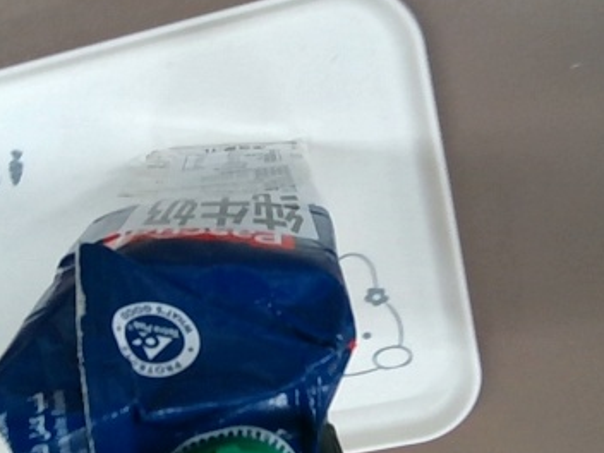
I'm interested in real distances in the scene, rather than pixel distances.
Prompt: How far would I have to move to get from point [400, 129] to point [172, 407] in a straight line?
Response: Roughly 21.6 centimeters in a straight line.

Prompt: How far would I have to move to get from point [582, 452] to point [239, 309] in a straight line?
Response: Roughly 29.6 centimeters in a straight line.

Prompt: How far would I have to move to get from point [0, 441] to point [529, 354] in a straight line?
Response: Roughly 27.5 centimeters in a straight line.

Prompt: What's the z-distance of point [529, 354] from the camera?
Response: Maybe 33.5 centimeters.

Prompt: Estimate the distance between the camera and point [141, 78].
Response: It's about 29.0 centimeters away.

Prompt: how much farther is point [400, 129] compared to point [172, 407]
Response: 19.4 centimeters behind.

